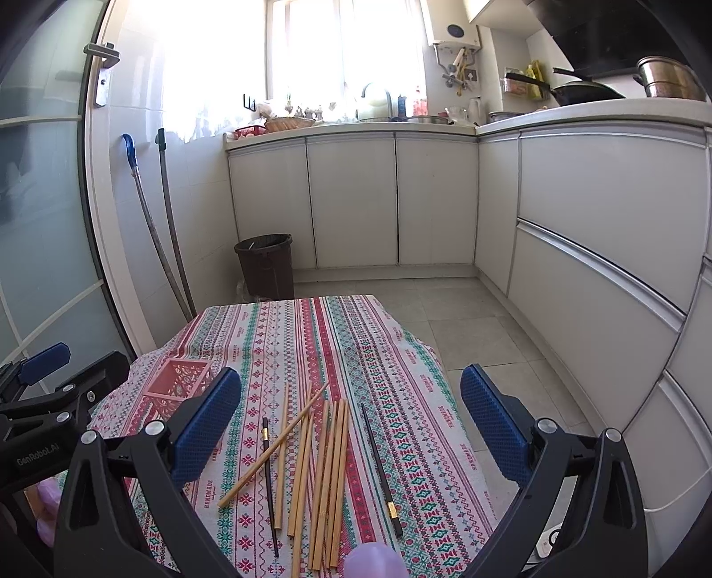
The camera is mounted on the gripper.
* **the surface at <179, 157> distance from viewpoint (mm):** 769
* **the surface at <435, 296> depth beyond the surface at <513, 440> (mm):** 1151
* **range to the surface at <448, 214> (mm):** 1212
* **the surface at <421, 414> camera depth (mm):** 340
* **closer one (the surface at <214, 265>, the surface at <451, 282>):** surface at <214, 265>
